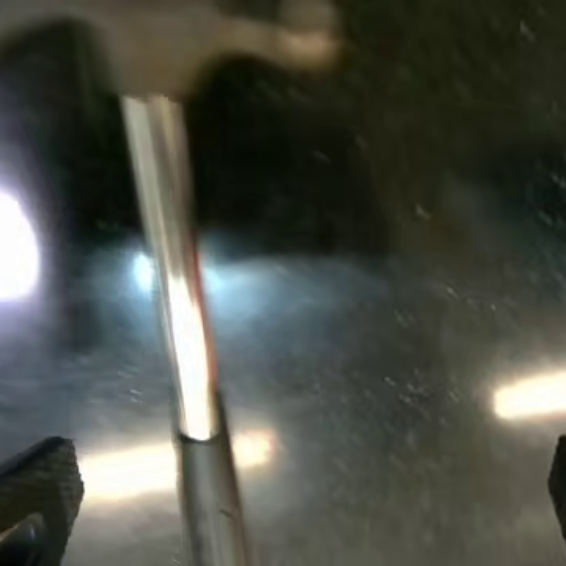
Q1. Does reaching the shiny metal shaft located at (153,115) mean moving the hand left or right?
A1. Relative to the gripper, the shiny metal shaft located at (153,115) is on the left.

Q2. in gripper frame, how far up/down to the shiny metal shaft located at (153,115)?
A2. For the arm to point straight at the shiny metal shaft located at (153,115), its up/down shift in the gripper's own frame is 2.2 in up.

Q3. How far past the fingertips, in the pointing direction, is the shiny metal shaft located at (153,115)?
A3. To be level with the shiny metal shaft located at (153,115), the gripper must still advance 1.0 in.

